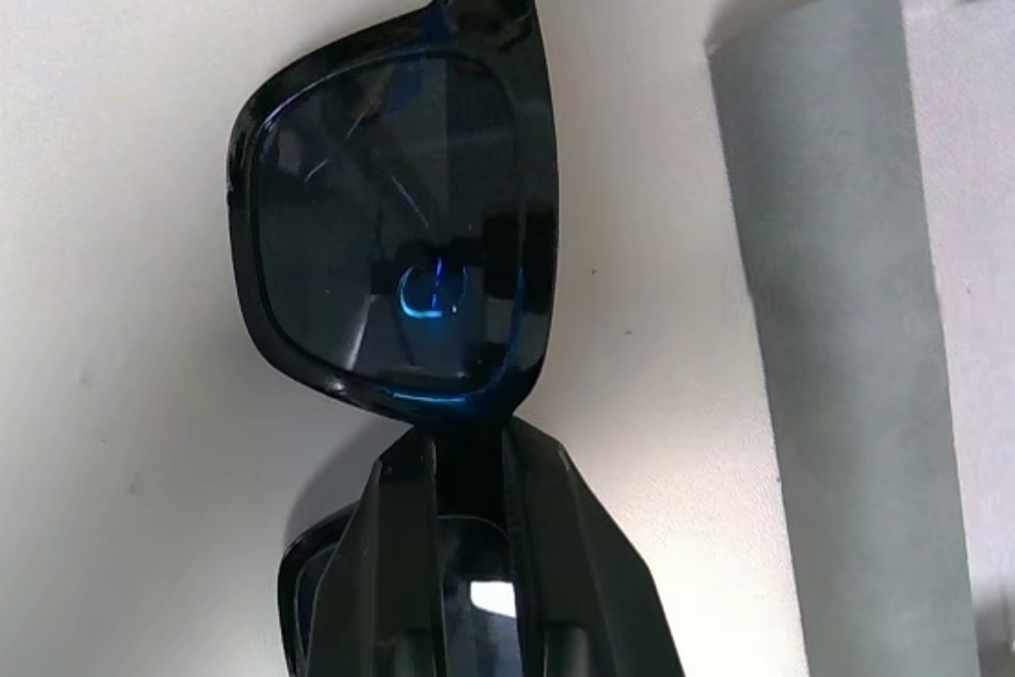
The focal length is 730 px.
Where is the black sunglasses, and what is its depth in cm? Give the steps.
Position in the image: (392, 247)
Edges: (382, 24), (408, 422)
Size in pixels = √((408 − 382)² + (422 − 24)²) = 399 px
Physical size ≈ 6.2 cm
Depth = focal length × physical size / size in pixels = 730 × 6.2 / 399 = 11.3 cm
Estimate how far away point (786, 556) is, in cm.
15.9
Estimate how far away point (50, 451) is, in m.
0.129
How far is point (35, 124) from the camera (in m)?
0.122
